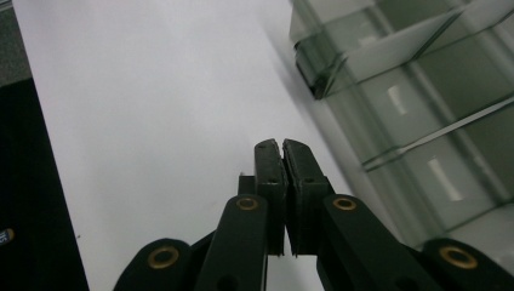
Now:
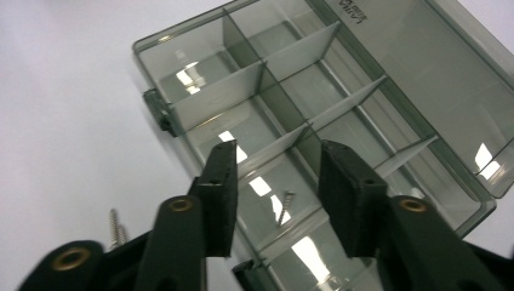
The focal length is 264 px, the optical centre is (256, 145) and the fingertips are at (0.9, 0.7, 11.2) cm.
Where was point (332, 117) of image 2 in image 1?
out of view
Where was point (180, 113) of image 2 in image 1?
[352, 64]
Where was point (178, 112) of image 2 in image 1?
[351, 63]
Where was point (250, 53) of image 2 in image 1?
[437, 2]
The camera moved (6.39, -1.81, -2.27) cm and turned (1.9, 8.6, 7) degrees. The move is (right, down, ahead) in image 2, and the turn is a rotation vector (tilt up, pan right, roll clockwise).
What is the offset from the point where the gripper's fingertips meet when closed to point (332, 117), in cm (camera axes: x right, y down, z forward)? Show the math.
Match in image 1: out of view, so can't triangulate
Depth by eye ≈ 17.9 cm
Right of the camera = (x - centre x) * depth / focal length = (332 - 256) * 17.9 / 264 = 5.2 cm
Down from the camera = (y - centre y) * depth / focal length = (117 - 145) * 17.9 / 264 = -1.9 cm
Offset = (right, down, depth) - fingertips = (5.2, -1.9, 17.9) - (0.9, 0.7, 11.2) = (4.3, -2.6, 6.7) cm
Is that point where the fingertips would close? no
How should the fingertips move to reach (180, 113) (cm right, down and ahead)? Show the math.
Match in image 1: (352, 64)
Lens distortion: small
Corrected for the turn = (352, 64) rotated by (-1.9, -8.6, -7) degrees = (299, 68)
Parallax in x = 299 - 180 = 119 px
Pixels from centre = 299 - 256 = 43 px
Depth = (focal length * move right - pixels from centre * move ahead) / parallax = (264 * 6.39 - 43 * (-2.27)) / 119 = (1686.96 - (-97.61)) / 119 = 1784.57 / 119 = 15.0 cm
Right of the camera = (x - centre x) * depth / focal length = (180 - 256) * 15.0 / 264 = -4.3 cm
Down from the camera = (y - centre y) * depth / focal length = (113 - 145) * 15.0 / 264 = -1.8 cm
Offset = (right, down, depth) - fingertips = (-4.3, -1.8, 15.0) - (0.9, 0.7, 11.2) = (-5.2, -2.5, 3.8) cm
Is that point where the fingertips would close? no
